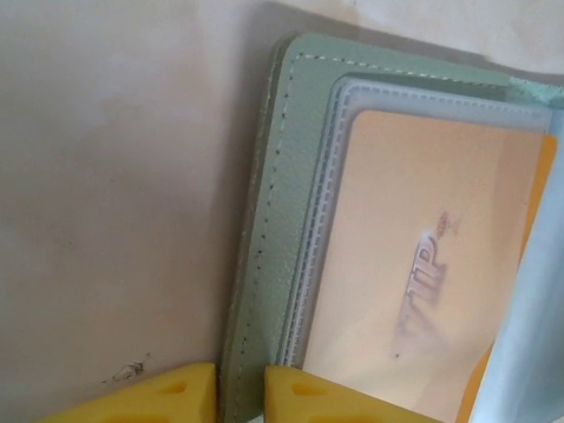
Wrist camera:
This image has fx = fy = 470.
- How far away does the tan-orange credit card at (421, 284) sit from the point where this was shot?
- 4.2 inches.
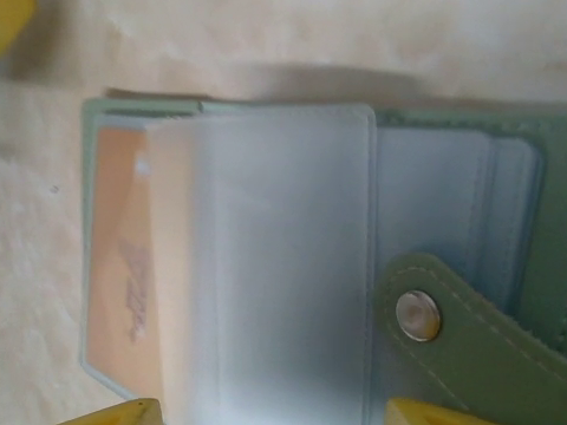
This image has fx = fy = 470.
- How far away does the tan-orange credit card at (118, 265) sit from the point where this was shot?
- 6.3 inches.
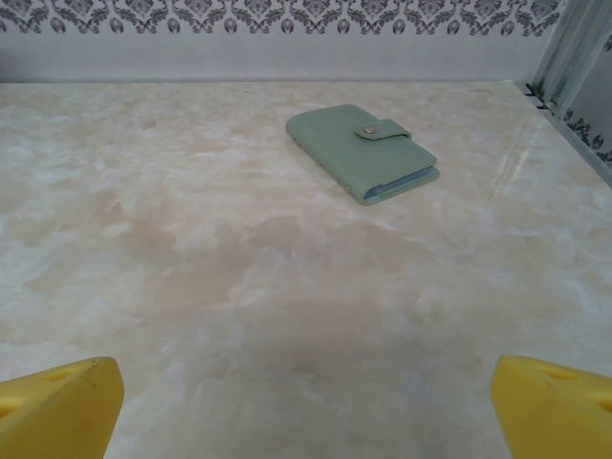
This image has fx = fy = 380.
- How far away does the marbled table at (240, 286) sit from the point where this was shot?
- 8.5 inches.
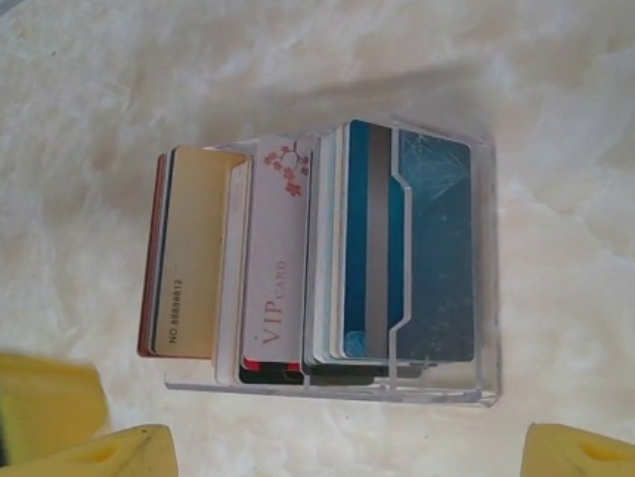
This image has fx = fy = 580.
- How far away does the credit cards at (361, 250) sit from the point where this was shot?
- 8.0 inches.
